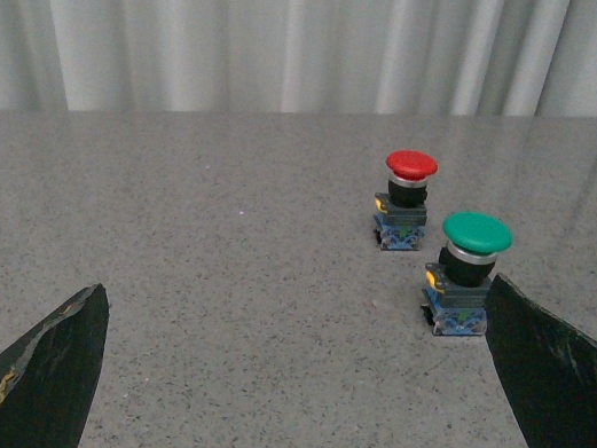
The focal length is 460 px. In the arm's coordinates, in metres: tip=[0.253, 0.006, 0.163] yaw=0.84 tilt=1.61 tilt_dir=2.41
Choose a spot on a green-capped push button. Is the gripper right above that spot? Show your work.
Green-capped push button: at (478, 233)
Going straight down, the gripper lands: below the image
Offset right in the image ≈ 0.125 m
Offset up in the image ≈ 0.140 m
Image right, in the arm's axes = (cos(yaw), sin(yaw)) = (cos(0.84), sin(0.84)) = (0.667, 0.745)
Image up, in the arm's axes = (-sin(yaw), cos(yaw)) = (-0.745, 0.667)
Move = offset right × image right + offset up × image up = 0.125 × (0.667, 0.745) + 0.140 × (-0.745, 0.667) = (-0.021, 0.187) m
New position = tip + move = (0.253, 0.006) + (-0.021, 0.187) = (0.232, 0.193) m
Distance to move = √((-0.021)² + 0.187²) = 0.188 m
Lined up (within 0.02 m)? 0.188 ≥ 0.02, so no
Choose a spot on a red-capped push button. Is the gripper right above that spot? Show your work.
Red-capped push button: at (409, 164)
Going straight down, the gripper lands: below the image
Offset right in the image ≈ 0.115 m
Offset up in the image ≈ 0.232 m
Image right, in the arm's axes = (cos(yaw), sin(yaw)) = (cos(0.84), sin(0.84)) = (0.667, 0.745)
Image up, in the arm's axes = (-sin(yaw), cos(yaw)) = (-0.745, 0.667)
Move = offset right × image right + offset up × image up = 0.115 × (0.667, 0.745) + 0.232 × (-0.745, 0.667) = (-0.096, 0.240) m
New position = tip + move = (0.253, 0.006) + (-0.096, 0.240) = (0.157, 0.246) m
Distance to move = √((-0.096)² + 0.240²) = 0.258 m
Lined up (within 0.02 m)? 0.258 ≥ 0.02, so no
